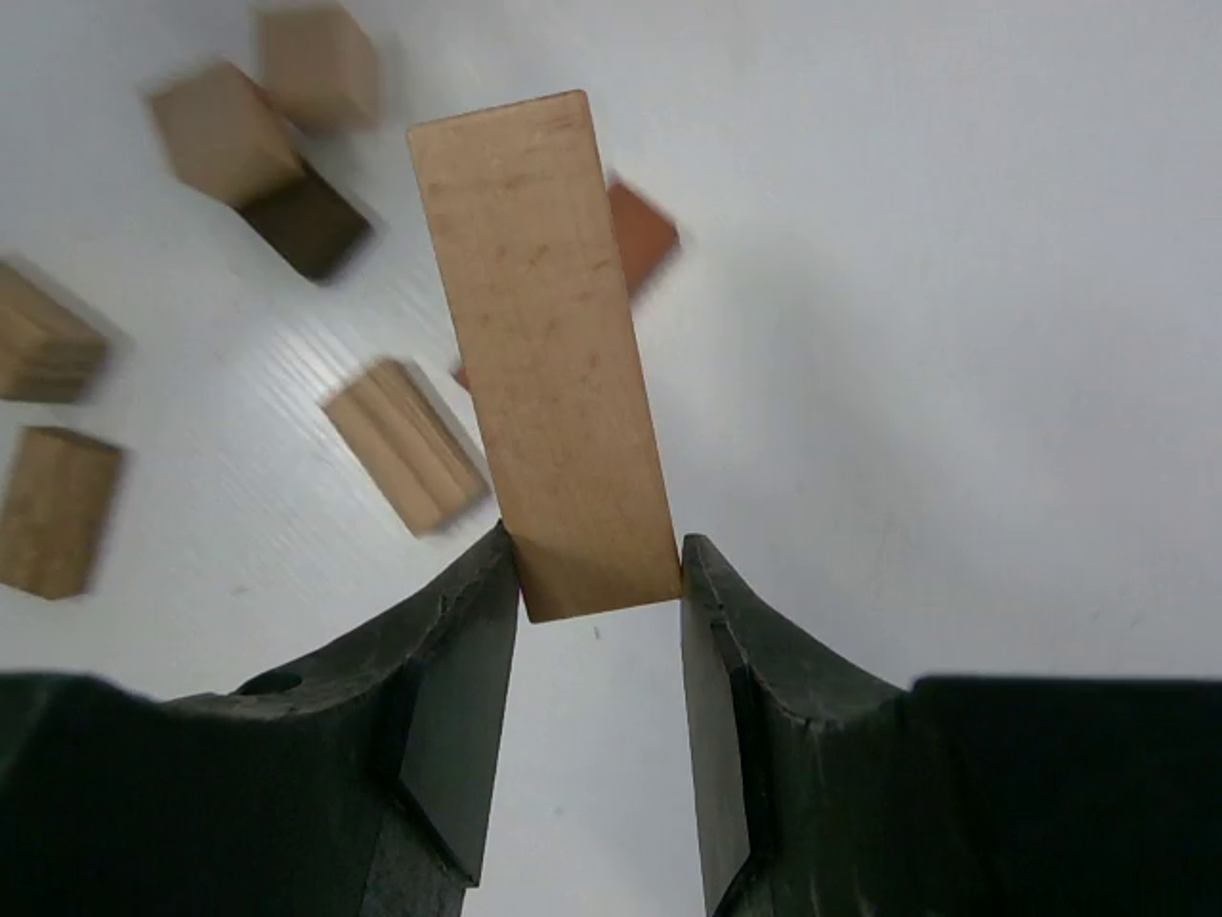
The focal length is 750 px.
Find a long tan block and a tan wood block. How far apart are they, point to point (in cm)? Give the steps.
Long tan block: at (384, 419), depth ≈ 27.1 cm
Tan wood block: at (510, 176), depth ≈ 11.9 cm
Difference across the image ≈ 7.6 cm
Depth difference = 27.1 - 11.9 = 15.2 cm
Distance = √(difference across the image² + depth difference²) = √(7.6² + 15.2²) = 17.0 cm
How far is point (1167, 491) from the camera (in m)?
0.268
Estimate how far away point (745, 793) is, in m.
0.062
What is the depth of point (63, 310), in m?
0.282
